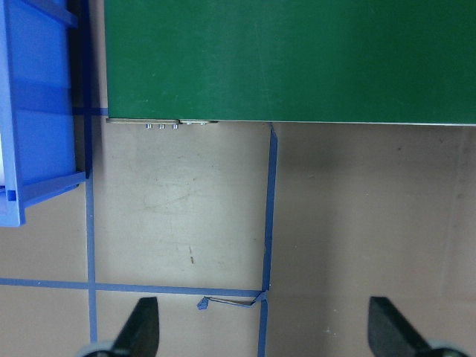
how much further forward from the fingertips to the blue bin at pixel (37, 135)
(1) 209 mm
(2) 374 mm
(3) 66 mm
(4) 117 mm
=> 1
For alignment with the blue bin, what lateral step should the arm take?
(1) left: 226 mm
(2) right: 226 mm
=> 1
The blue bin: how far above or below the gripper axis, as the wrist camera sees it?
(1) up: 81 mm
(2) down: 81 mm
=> 1
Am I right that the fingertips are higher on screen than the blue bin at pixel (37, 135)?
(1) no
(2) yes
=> 1
